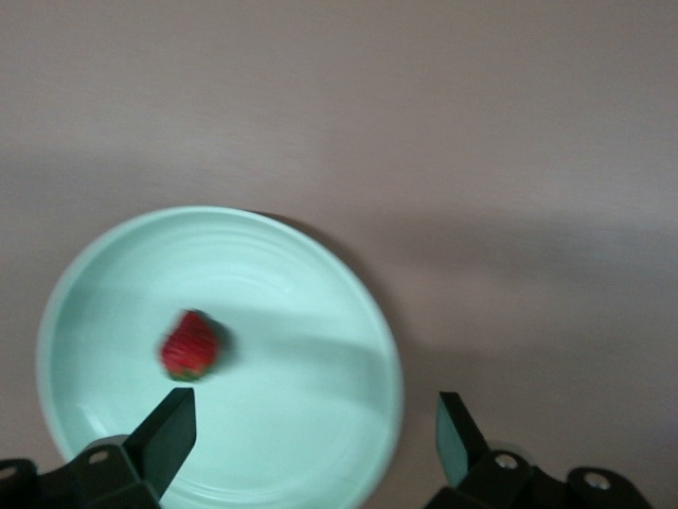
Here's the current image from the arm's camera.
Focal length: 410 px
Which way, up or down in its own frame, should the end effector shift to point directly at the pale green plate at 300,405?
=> down
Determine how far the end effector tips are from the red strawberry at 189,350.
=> 9.0 cm
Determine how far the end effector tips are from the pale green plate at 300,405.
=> 7.9 cm
